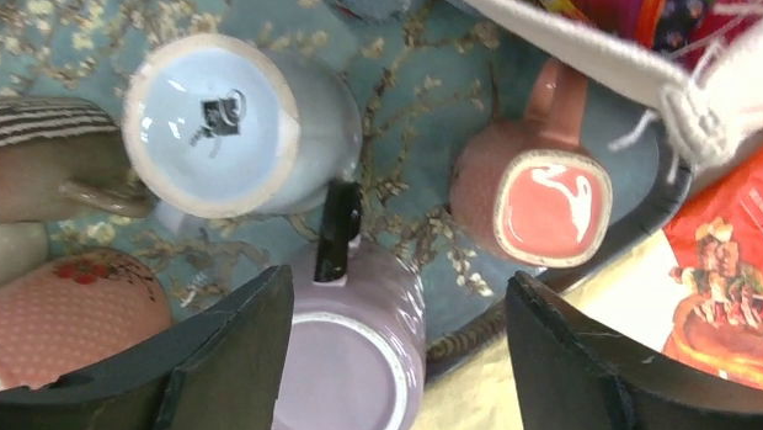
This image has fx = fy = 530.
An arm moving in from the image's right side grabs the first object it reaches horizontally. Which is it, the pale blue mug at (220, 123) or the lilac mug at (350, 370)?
The lilac mug.
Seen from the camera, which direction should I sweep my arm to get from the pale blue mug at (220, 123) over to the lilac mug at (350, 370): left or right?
Right.
